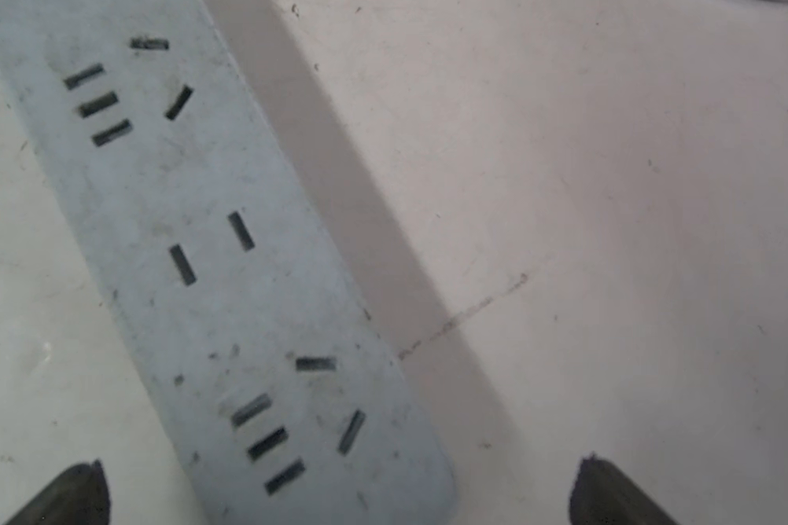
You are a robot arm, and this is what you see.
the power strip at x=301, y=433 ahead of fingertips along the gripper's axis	0.2 in
